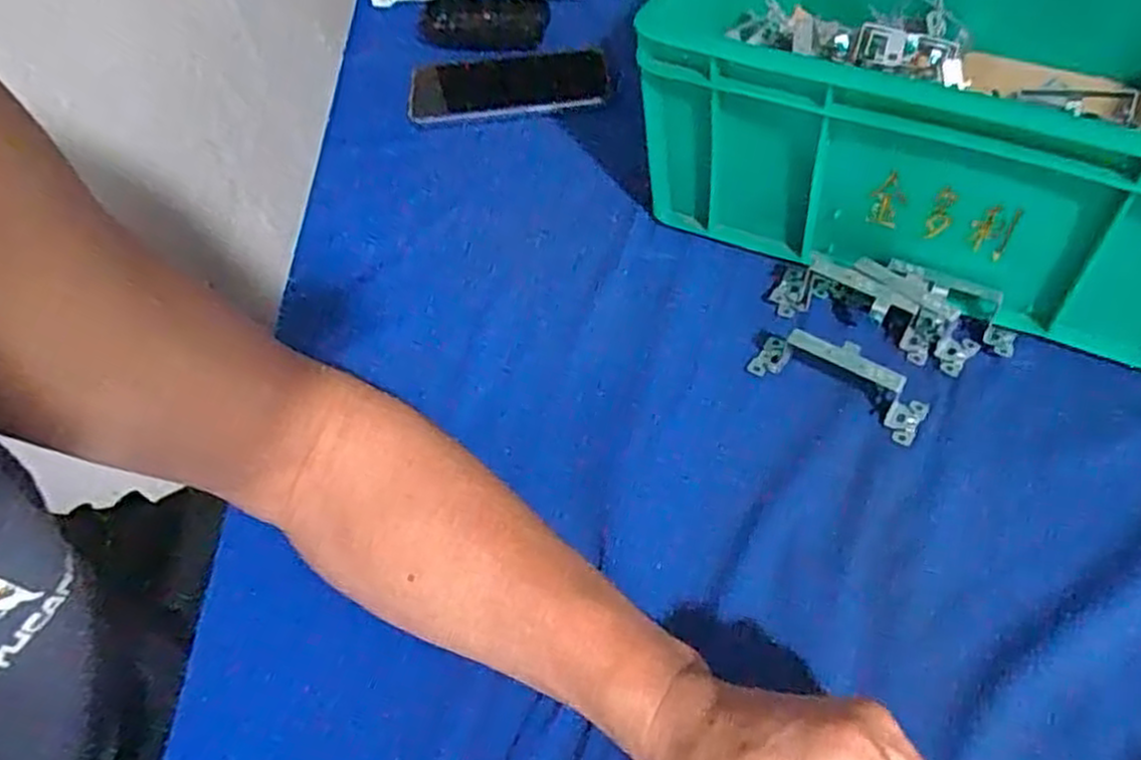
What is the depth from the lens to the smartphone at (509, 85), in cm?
62.4
